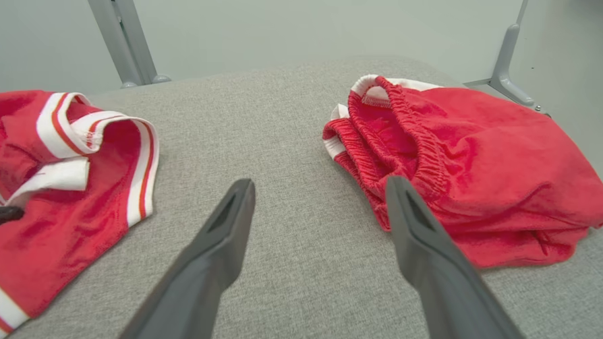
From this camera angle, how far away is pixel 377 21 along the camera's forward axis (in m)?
0.760

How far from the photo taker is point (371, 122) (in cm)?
24.2

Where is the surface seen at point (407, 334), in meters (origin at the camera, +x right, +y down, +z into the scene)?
(0.053, 0.083, 0.166)

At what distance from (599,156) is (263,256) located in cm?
116.6

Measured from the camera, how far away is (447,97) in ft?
0.899

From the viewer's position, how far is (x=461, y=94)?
280 mm

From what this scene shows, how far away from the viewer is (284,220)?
21.6 centimetres

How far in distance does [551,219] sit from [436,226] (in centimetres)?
14.9

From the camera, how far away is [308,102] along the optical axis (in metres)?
0.335

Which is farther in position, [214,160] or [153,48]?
[153,48]

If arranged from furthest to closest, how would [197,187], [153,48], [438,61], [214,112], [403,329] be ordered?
[438,61] → [153,48] → [214,112] → [197,187] → [403,329]

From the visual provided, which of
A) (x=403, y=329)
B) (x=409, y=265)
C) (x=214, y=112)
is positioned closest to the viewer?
(x=409, y=265)

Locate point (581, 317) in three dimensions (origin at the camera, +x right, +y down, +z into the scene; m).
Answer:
(0.148, 0.079, 0.170)

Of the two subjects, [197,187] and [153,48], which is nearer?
[197,187]

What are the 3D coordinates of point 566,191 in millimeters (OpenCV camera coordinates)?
(153, 13, 187)

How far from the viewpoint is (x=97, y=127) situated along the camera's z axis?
0.207 m

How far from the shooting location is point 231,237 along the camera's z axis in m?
0.083

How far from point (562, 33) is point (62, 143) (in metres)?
2.114

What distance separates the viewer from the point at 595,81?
1241mm

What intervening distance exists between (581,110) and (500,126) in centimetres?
119.3

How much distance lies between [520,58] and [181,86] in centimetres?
154.2

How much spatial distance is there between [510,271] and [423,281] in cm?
14.8

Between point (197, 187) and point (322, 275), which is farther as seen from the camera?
point (197, 187)
